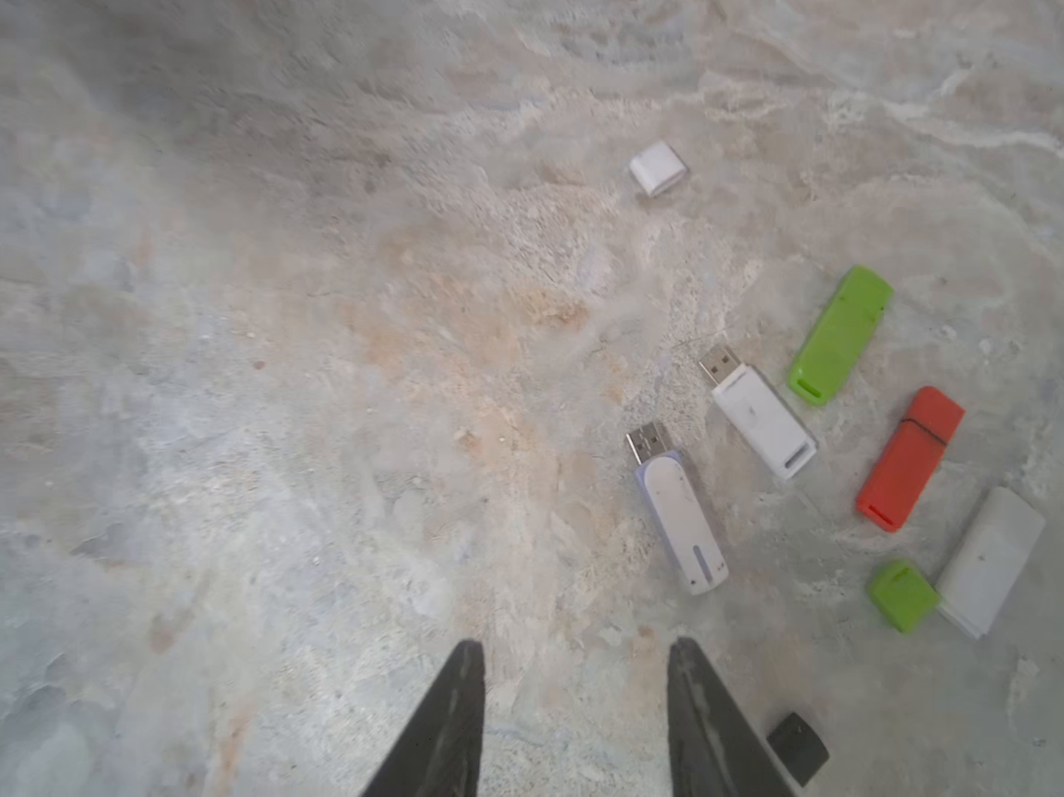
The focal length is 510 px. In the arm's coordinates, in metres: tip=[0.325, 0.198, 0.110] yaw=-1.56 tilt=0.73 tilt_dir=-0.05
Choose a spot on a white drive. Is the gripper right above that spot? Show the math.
White drive: at (759, 418)
Spot straight below the gripper: (560, 589)
Error right in the picture ≈ 0.077 m
Error up in the picture ≈ 0.060 m
Picture right, in the arm's axes = (cos(yaw), sin(yaw)) = (cos(-1.56), sin(-1.56)) = (0.011, -1.000)
Picture up, in the arm's axes = (-sin(yaw), cos(yaw)) = (1.000, 0.011)
Move = error right * picture right + error up * picture up = 0.077 * (0.011, -1.000) + 0.060 * (1.000, 0.011) = (0.061, -0.076) m
Goal = tip + move = (0.325, 0.198) + (0.061, -0.076) = (0.386, 0.122) m
Length of the move = sqrt(0.061^2 + (-0.076)^2) = 0.097 m
Lined up (within 0.02 m)? 0.097 >= 0.02, so no
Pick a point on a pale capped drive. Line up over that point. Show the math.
Pale capped drive: at (989, 558)
Spot straight below the gripper: (560, 589)
Error right in the picture ≈ 0.168 m
Error up in the picture ≈ 0.012 m
Picture right, in the arm's axes = (cos(yaw), sin(yaw)) = (cos(-1.56), sin(-1.56)) = (0.011, -1.000)
Picture up, in the arm's axes = (-sin(yaw), cos(yaw)) = (1.000, 0.011)
Move = error right * picture right + error up * picture up = 0.168 * (0.011, -1.000) + 0.012 * (1.000, 0.011) = (0.014, -0.168) m
Goal = tip + move = (0.325, 0.198) + (0.014, -0.168) = (0.339, 0.030) m
Length of the move = sqrt(0.014^2 + (-0.168)^2) = 0.169 m
Already lined up (within 0.02 m)? 0.169 >= 0.02, so no
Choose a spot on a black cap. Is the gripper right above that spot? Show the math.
Black cap: at (796, 748)
Spot straight below the gripper: (560, 589)
Error right in the picture ≈ 0.084 m
Error up in the picture ≈ -0.048 m
Picture right, in the arm's axes = (cos(yaw), sin(yaw)) = (cos(-1.56), sin(-1.56)) = (0.011, -1.000)
Picture up, in the arm's axes = (-sin(yaw), cos(yaw)) = (1.000, 0.011)
Move = error right * picture right + error up * picture up = 0.084 * (0.011, -1.000) + (-0.048) * (1.000, 0.011) = (-0.047, -0.085) m
Goal = tip + move = (0.325, 0.198) + (-0.047, -0.085) = (0.278, 0.113) m
Length of the move = sqrt((-0.047)^2 + (-0.085)^2) = 0.097 m
Lined up (within 0.02 m)? 0.097 >= 0.02, so no
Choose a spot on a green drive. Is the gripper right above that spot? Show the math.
Green drive: at (839, 332)
Spot straight below the gripper: (560, 589)
Error right in the picture ≈ 0.112 m
Error up in the picture ≈ 0.094 m
Picture right, in the arm's axes = (cos(yaw), sin(yaw)) = (cos(-1.56), sin(-1.56)) = (0.011, -1.000)
Picture up, in the arm's axes = (-sin(yaw), cos(yaw)) = (1.000, 0.011)
Move = error right * picture right + error up * picture up = 0.112 * (0.011, -1.000) + 0.094 * (1.000, 0.011) = (0.095, -0.111) m
Goal = tip + move = (0.325, 0.198) + (0.095, -0.111) = (0.420, 0.087) m
Length of the move = sqrt(0.095^2 + (-0.111)^2) = 0.146 m
Lined up (within 0.02 m)? 0.146 >= 0.02, so no
